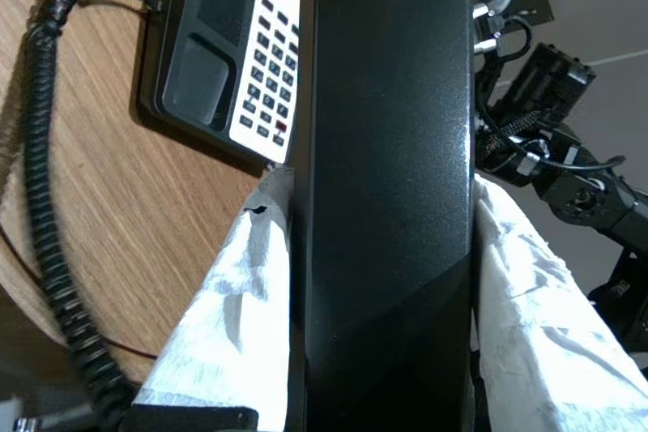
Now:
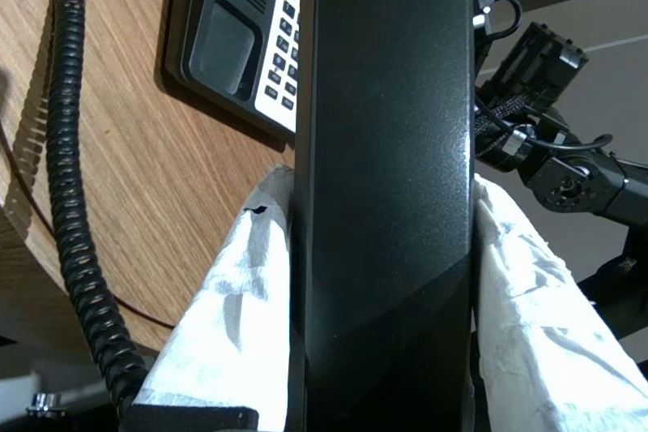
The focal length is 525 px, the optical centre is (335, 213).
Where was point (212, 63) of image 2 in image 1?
[186, 95]
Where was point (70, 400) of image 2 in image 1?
[52, 424]
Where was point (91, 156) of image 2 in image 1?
[64, 190]
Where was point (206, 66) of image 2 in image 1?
[179, 99]
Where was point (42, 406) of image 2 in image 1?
[23, 431]
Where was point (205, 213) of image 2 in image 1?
[180, 241]
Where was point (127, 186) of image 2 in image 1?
[101, 217]
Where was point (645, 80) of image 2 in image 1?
[622, 99]
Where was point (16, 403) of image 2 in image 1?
out of view
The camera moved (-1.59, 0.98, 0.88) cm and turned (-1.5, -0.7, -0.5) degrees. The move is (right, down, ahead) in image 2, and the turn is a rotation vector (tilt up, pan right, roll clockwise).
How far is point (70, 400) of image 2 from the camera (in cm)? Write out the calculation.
Match in image 1: (52, 424)
Lens distortion: small
Without the rotation = (52, 424) rotated by (1.5, 0.7, 0.5) degrees = (61, 405)
Disparity in x = 61 − 70 = -9 px, too small to triangulate
Depth by eye ≈ 59.2 cm
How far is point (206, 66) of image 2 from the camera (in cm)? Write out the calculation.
Match in image 1: (179, 99)
Lens distortion: small
Without the rotation = (179, 99) rotated by (1.5, 0.7, 0.5) degrees = (186, 84)
Disparity in x = 186 − 206 = -20 px
Pixels from centre = 186 − 335 = -149 px
Depth = (focal length × move right − pixels from centre × move ahead) ÷ disparity = (525 × (-1.59) − (-149) × 0.88) ÷ (-20) = (-834.75 − (-131.12)) ÷ (-20) = -703.63 ÷ (-20) = 35.2 cm
